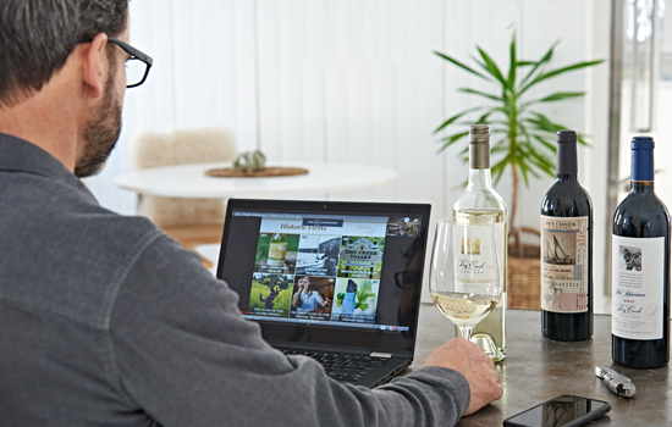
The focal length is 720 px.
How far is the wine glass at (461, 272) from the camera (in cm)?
98.8
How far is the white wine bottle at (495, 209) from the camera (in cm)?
108.0
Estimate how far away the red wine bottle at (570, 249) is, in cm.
110.1
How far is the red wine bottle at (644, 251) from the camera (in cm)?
97.1
